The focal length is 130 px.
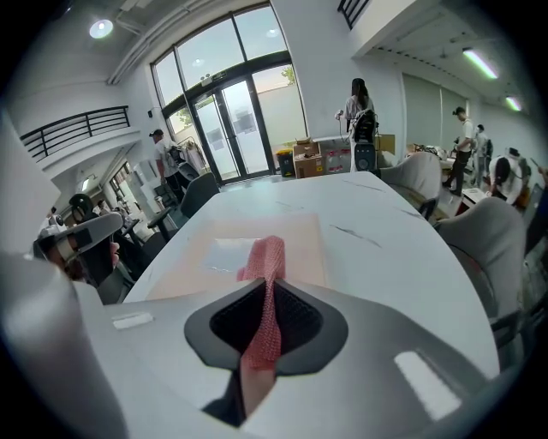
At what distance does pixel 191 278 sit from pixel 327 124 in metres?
2.92

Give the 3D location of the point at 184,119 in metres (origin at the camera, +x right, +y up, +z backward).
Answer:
(-2.209, 2.433, -2.464)

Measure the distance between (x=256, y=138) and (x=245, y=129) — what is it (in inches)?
12.86

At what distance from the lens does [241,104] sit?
2.28m

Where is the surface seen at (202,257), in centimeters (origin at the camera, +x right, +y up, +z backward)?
(-15.4, -9.3, -26.1)

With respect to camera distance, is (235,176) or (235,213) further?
(235,176)

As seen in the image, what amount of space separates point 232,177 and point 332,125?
2616 mm

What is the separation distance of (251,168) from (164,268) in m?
3.17

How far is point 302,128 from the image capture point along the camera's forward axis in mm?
2404

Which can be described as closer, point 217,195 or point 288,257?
point 288,257

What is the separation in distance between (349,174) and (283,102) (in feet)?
9.13

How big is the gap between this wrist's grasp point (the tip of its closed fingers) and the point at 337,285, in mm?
115

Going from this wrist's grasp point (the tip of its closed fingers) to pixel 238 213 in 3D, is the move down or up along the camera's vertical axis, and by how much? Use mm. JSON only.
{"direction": "up", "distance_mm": 59}

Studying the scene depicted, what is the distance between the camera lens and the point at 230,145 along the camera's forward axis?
2819mm

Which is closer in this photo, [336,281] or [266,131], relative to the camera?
[336,281]

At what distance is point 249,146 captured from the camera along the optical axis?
110.83 inches

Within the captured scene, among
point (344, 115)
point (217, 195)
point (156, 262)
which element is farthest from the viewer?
point (344, 115)

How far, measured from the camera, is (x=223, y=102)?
2261 mm

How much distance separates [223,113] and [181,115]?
3.875ft

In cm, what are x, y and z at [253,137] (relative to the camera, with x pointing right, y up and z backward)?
(-43.1, 178.5, -269.4)

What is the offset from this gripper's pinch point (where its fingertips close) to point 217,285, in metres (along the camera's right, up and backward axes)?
(-0.084, -0.065, -0.088)

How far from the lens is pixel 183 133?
2.67 meters

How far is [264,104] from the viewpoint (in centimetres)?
223.7

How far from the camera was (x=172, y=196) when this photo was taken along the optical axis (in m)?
3.41

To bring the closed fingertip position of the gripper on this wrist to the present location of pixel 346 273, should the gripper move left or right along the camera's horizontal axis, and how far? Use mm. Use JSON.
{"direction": "right", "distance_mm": 114}

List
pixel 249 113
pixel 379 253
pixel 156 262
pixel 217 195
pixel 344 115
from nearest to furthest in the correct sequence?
pixel 379 253 < pixel 156 262 < pixel 217 195 < pixel 344 115 < pixel 249 113

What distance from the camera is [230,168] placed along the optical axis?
3151mm
